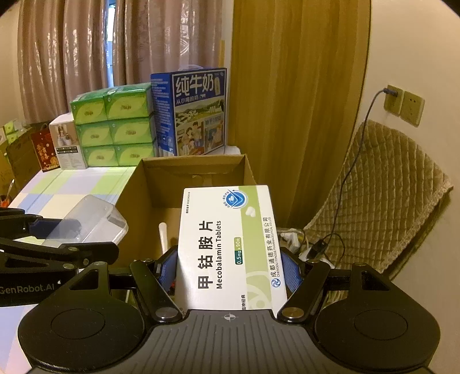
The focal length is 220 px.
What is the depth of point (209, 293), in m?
0.108
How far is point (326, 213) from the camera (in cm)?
77.3
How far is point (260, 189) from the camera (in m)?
0.152
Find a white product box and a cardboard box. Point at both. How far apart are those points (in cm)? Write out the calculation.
White product box: at (229, 261), depth ~ 11.9 cm
Cardboard box: at (189, 99), depth ~ 51.7 cm
Difference in the image plane ~ 31.2 cm
Depth difference = 51.7 - 11.9 = 39.8 cm
Distance = sqrt(difference in the image plane**2 + depth difference**2) = sqrt(31.2**2 + 39.8**2) = 50.6 cm
